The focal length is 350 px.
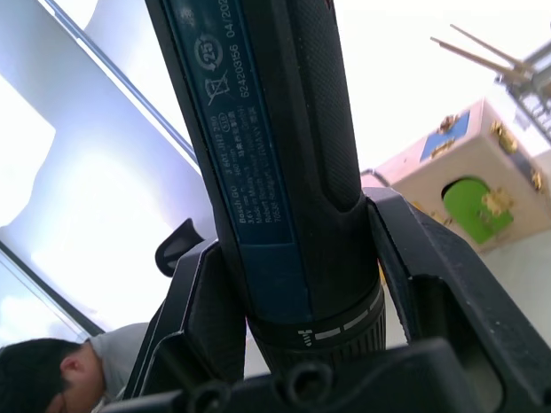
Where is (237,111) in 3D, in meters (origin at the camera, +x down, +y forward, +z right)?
(-0.017, 0.062, -0.007)

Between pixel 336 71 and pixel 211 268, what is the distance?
0.161ft

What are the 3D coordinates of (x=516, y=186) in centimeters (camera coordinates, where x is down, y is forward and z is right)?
(-2.2, 37.5, 26.1)

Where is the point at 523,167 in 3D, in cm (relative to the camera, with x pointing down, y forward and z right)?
(-4.2, 37.1, 26.6)

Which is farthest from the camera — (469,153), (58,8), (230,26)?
(58,8)

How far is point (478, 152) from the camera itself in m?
0.365

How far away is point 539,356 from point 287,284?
44mm

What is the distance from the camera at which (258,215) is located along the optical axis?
0.227ft

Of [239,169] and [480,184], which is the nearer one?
[239,169]

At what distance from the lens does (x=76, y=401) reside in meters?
0.807

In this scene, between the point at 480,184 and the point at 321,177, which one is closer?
the point at 321,177

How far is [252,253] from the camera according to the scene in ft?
0.241

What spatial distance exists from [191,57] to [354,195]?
0.136 ft

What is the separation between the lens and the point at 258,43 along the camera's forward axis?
58 millimetres

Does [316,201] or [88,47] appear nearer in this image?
[316,201]

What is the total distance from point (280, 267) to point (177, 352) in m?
0.025

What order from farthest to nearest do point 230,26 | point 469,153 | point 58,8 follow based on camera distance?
point 58,8
point 469,153
point 230,26

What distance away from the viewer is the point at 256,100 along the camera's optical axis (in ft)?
0.199

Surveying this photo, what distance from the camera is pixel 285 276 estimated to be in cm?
7.4

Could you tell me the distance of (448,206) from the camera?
15.47 inches

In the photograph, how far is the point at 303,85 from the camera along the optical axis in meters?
0.061
